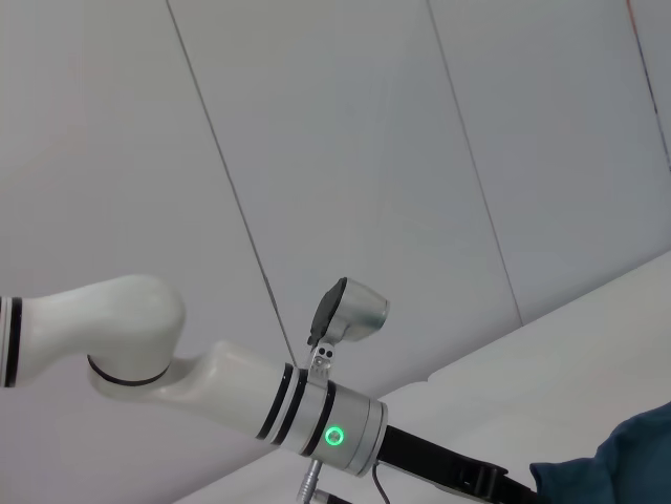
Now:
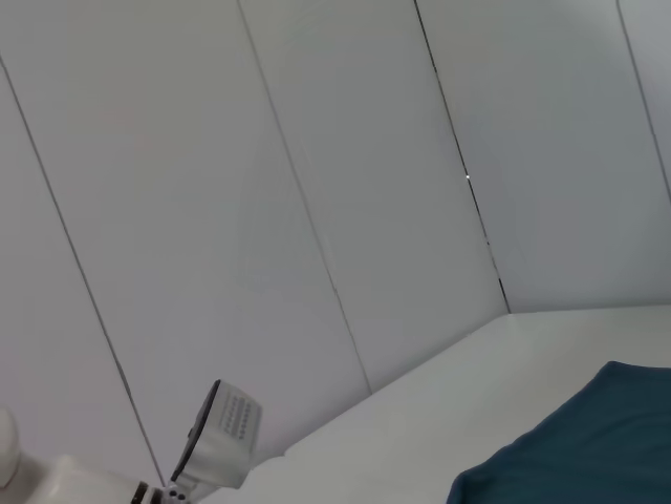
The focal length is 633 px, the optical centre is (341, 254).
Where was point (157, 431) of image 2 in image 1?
[303, 345]
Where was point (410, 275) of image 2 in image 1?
[574, 198]
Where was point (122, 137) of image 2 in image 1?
[269, 43]
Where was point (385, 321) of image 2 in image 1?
[542, 248]
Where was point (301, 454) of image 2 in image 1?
[447, 380]
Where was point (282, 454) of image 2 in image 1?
[425, 379]
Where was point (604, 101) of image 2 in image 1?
out of view
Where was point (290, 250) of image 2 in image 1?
[440, 167]
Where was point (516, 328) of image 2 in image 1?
out of view
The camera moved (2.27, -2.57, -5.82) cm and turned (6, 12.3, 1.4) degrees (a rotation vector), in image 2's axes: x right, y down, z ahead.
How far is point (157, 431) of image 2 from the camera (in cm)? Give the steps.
Same point in image 1: (303, 345)
Lens distortion: small
Corrected for the turn = (303, 345) rotated by (-6, -12.3, -1.4) degrees = (163, 422)
Shift in y = 422 − 431 = -9 px, too small to triangulate
Estimated depth ≈ 93.3 cm
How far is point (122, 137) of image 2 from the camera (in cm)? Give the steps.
Same point in image 1: (269, 43)
Lens distortion: small
Corrected for the turn = (269, 43) rotated by (-6, -12.3, -1.4) degrees = (125, 110)
Shift in y = 110 − 137 = -27 px
Pixels from centre = 110 − 254 = -144 px
Depth = (focal length × move down − pixels from centre × move ahead) / shift = (633 × (-2.57) − (-144) × (-5.82)) / (-27) = (-1626.81 − 838.08) / (-27) = -2464.89 / (-27) = 91.3 cm
